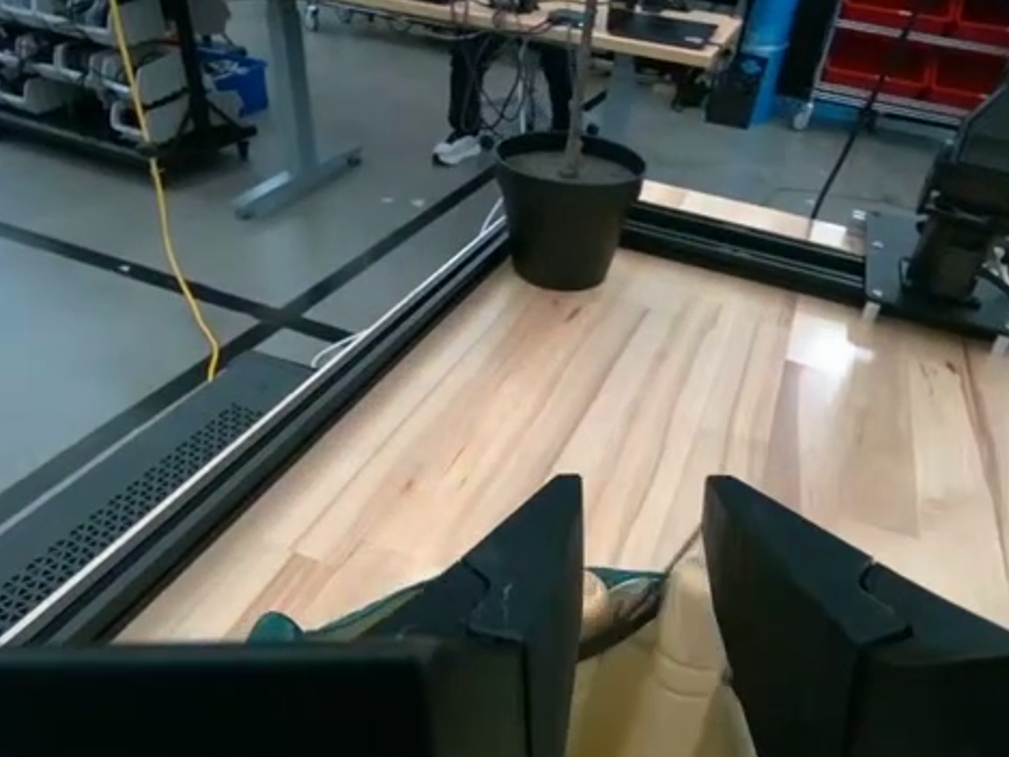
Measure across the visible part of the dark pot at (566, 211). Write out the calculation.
True size ≈ 9.4 cm
Edges: (506, 211), (627, 211)
Size in pixels = 627 − 506 = 121 px
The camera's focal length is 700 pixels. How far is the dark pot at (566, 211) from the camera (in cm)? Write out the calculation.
Distance from the camera = focal length × true size / size in pixels = 700 × 9.4 / 121 = 54.4 cm
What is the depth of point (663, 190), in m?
0.79
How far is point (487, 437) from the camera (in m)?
0.42
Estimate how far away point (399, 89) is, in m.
3.79
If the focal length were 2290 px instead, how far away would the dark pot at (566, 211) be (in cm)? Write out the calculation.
Distance from the camera = focal length × true size / size in pixels = 2290 × 9.4 / 121 = 177.9 cm
